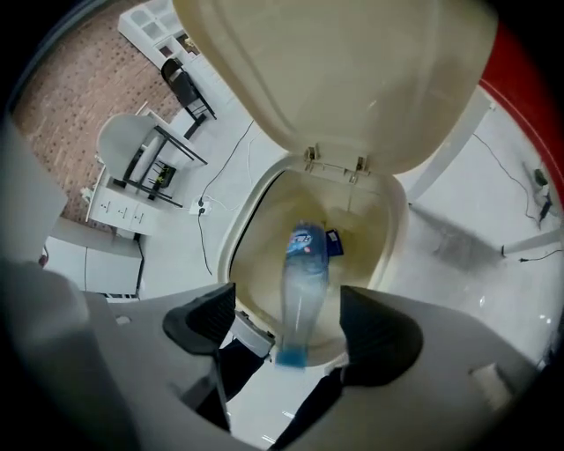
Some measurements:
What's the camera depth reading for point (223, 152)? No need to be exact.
roughly 38 inches
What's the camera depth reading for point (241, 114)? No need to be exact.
roughly 43 inches
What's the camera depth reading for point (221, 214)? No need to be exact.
roughly 30 inches
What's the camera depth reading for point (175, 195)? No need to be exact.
roughly 43 inches
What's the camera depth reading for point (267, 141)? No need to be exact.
roughly 32 inches
